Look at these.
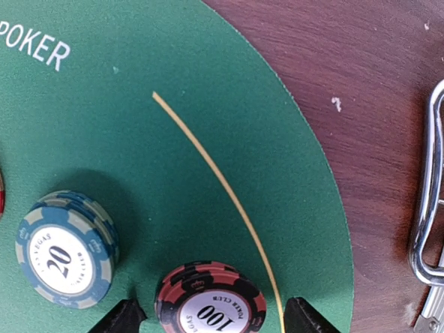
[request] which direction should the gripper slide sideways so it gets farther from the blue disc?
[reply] Right
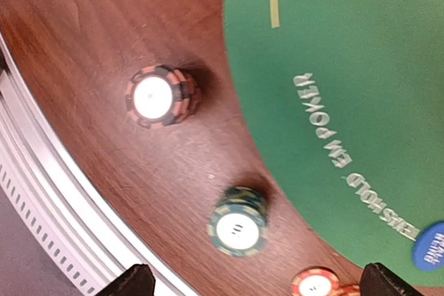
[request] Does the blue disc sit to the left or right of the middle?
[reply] Right
